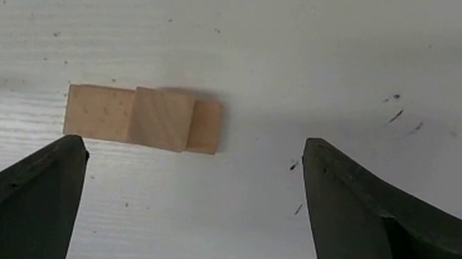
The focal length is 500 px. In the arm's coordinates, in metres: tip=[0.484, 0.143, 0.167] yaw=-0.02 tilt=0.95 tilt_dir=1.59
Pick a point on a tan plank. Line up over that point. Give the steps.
Tan plank: pixel (163, 113)
Where the gripper would land: (216, 138)
Gap right in the picture ≈ -0.025 m
Gap up in the picture ≈ 0.013 m
Picture right, in the arm's axes = (cos(yaw), sin(yaw)) = (cos(-0.02), sin(-0.02)) = (1.000, -0.020)
Picture up, in the arm's axes = (-sin(yaw), cos(yaw)) = (0.020, 1.000)
Move = gap right × picture right + gap up × picture up = -0.025 × (1.000, -0.020) + 0.013 × (0.020, 1.000) = (-0.025, 0.013) m
New position = tip + move = (0.484, 0.143) + (-0.025, 0.013) = (0.459, 0.156) m
Length of the move = √((-0.025)² + 0.013²) = 0.028 m
Already lined up (within 0.02 m)? 0.028 ≥ 0.02, so no
